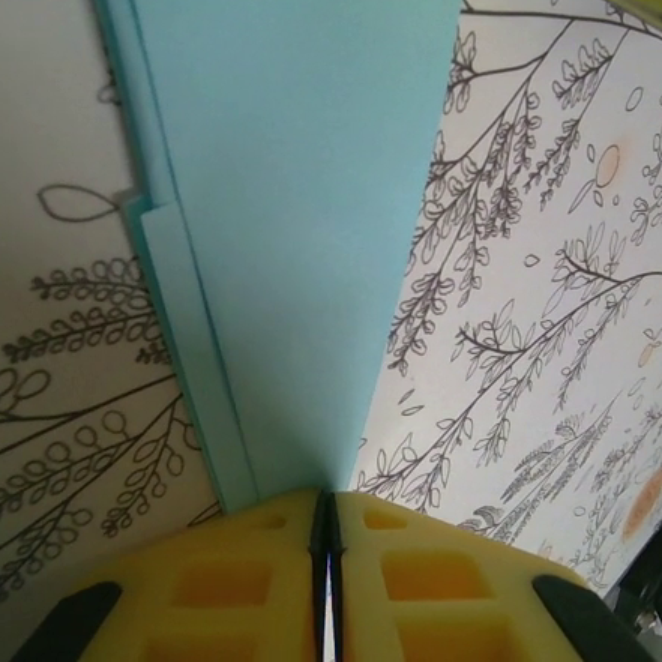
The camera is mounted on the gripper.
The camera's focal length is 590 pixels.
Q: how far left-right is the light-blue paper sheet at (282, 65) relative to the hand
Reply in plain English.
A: Looks like 5 millimetres left.
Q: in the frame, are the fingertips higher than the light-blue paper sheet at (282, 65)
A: No.
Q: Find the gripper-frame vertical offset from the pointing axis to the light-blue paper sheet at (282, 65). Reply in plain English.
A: Offset is 68 millimetres up.
